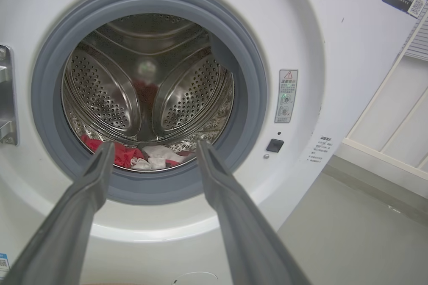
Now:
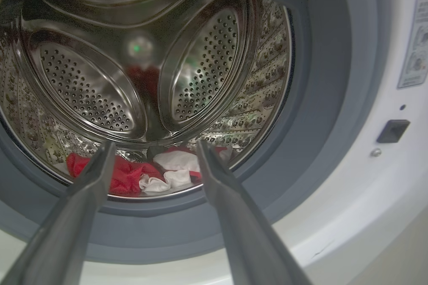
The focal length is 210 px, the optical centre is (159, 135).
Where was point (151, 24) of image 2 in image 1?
[158, 55]
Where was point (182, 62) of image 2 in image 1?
[176, 85]
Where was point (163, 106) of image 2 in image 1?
[156, 115]
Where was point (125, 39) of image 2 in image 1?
[137, 61]
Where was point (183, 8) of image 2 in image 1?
[183, 48]
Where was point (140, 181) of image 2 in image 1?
[132, 160]
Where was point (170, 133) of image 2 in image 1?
[157, 137]
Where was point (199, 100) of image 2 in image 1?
[183, 116]
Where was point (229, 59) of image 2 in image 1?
[210, 90]
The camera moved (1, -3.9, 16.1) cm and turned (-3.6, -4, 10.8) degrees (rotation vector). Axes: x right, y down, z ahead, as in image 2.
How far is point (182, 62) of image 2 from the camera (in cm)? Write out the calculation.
In image 1: (176, 85)
Lens distortion: small
Without the rotation = (176, 85) rotated by (3.6, 4, -10.8) degrees = (180, 67)
Disparity in y = 67 - 62 = 5 px, too small to triangulate
Estimated depth: about 51.8 cm
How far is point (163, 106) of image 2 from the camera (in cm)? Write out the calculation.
In image 1: (156, 115)
Lens distortion: small
Without the rotation = (156, 115) rotated by (3.6, 4, -10.8) degrees = (166, 101)
Disparity in y = 101 - 106 = -5 px, too small to triangulate
Estimated depth: about 57.2 cm
